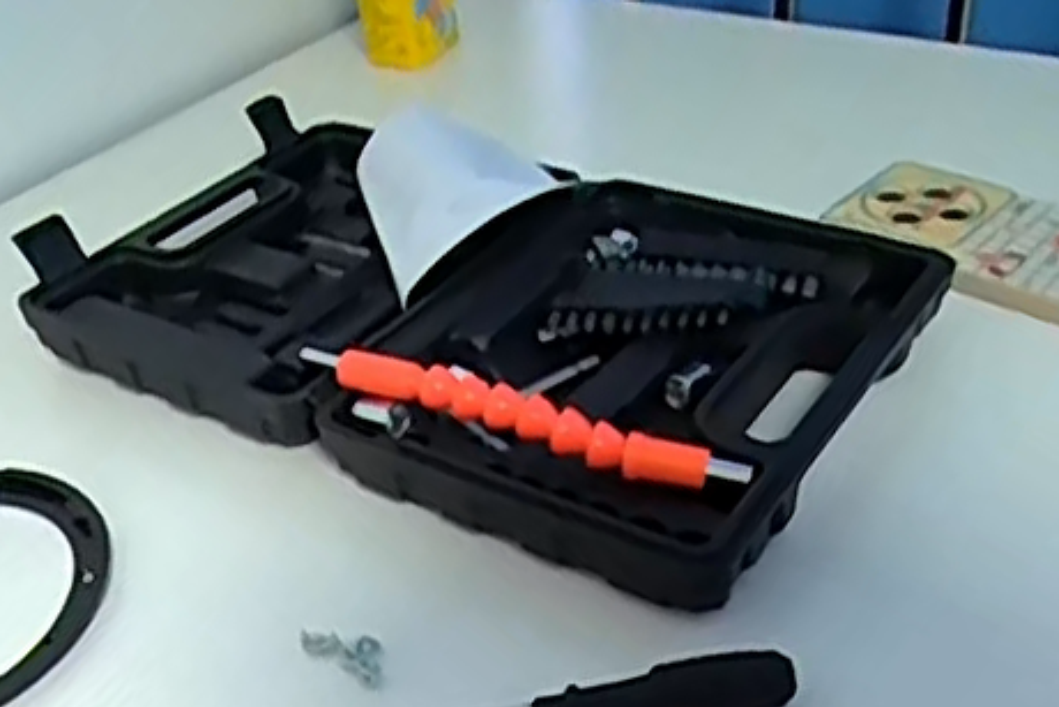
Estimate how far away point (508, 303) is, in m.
0.511
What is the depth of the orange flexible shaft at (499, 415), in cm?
44.0
